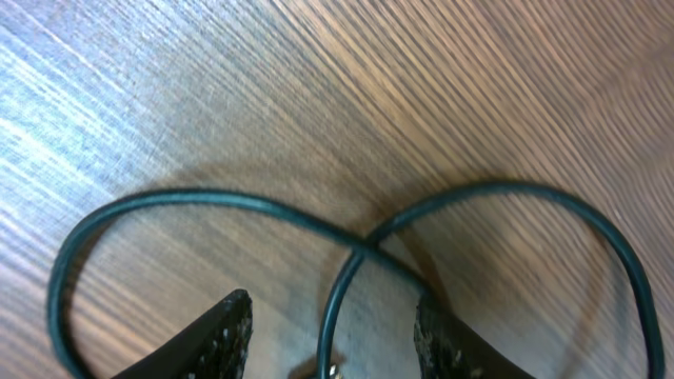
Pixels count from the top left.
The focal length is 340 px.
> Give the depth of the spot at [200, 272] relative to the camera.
Approximately 138 mm
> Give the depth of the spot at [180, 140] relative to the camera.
Approximately 121 mm
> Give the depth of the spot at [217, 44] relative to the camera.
Approximately 112 mm
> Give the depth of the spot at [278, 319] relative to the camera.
Approximately 147 mm
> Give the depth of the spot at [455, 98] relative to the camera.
Approximately 121 mm
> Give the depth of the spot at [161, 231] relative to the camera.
Approximately 131 mm
